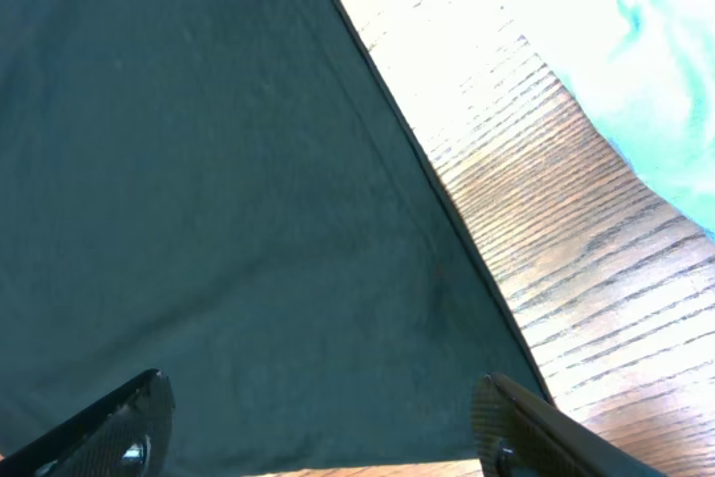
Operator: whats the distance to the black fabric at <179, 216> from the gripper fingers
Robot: Estimated at 9 in.
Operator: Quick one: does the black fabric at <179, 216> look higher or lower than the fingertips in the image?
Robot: In the image, the black fabric at <179, 216> appears higher than the fingertips.
